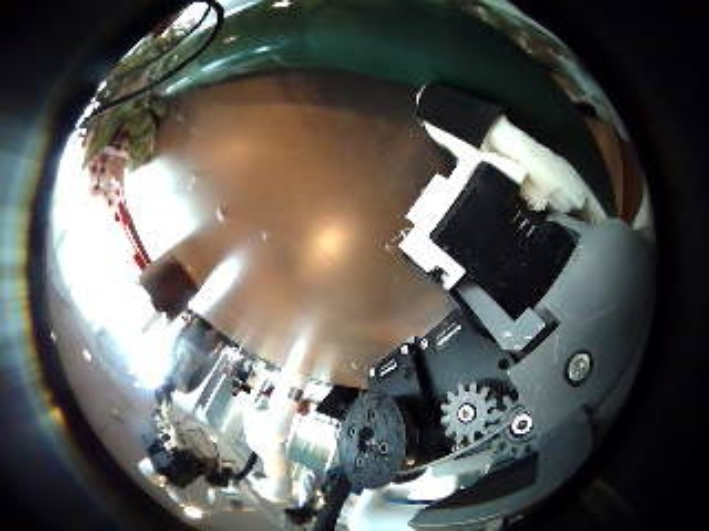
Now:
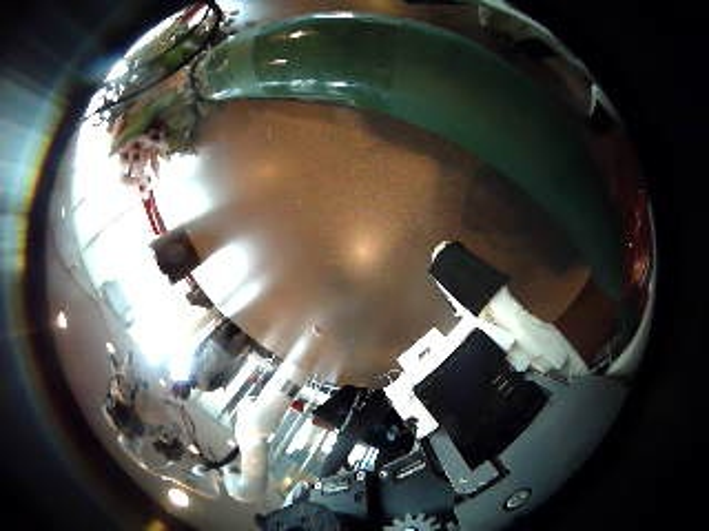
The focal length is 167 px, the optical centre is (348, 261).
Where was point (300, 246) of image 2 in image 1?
[383, 334]
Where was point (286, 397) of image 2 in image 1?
[293, 402]
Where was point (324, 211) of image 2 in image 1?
[420, 326]
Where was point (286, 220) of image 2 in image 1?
[381, 322]
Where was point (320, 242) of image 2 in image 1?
[404, 335]
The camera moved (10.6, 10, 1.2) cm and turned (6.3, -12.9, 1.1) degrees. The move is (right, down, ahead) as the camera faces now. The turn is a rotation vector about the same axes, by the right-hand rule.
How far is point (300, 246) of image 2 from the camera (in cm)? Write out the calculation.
Same point in image 1: (383, 334)
Lens distortion: small
Corrected for the turn = (383, 334) rotated by (-6.3, 12.9, -1.1) degrees = (430, 363)
Parallax in x = 430 - 300 = 130 px
Pixels from centre = 430 - 348 = 82 px
Depth = (focal length × move right - pixels from centre × move ahead) / parallax = (167 × 10.6 - 82 × 1.2) / 130 = (1770.2 - 98.4) / 130 = 1671.8 / 130 = 12.9 cm
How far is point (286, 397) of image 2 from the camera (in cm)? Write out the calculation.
Same point in image 1: (293, 402)
Lens distortion: too large to triangulate
Estimated depth ≈ 37.6 cm
